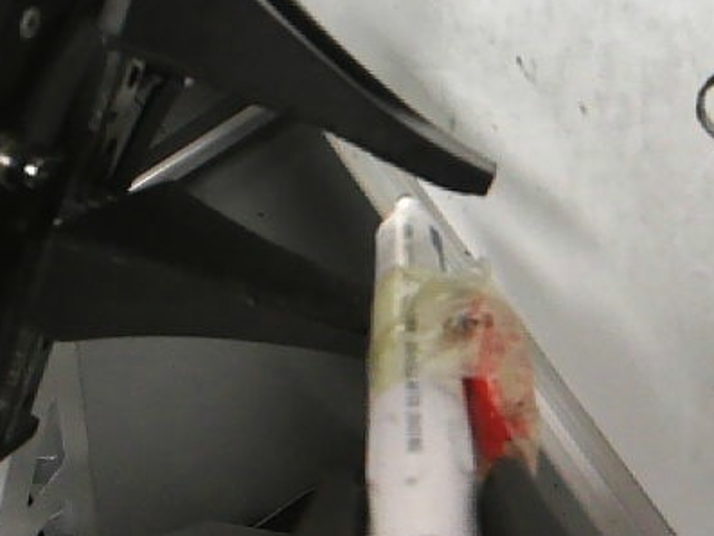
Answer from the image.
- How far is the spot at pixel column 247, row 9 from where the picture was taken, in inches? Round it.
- Close to 6 in.
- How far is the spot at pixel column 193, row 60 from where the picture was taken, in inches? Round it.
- Close to 6 in.
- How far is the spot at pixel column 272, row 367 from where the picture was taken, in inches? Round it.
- Close to 51 in.
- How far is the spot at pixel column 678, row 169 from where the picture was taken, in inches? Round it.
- Close to 8 in.
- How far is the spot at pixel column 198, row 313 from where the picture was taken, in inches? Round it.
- Close to 7 in.
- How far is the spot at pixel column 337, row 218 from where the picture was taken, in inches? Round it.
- Close to 54 in.
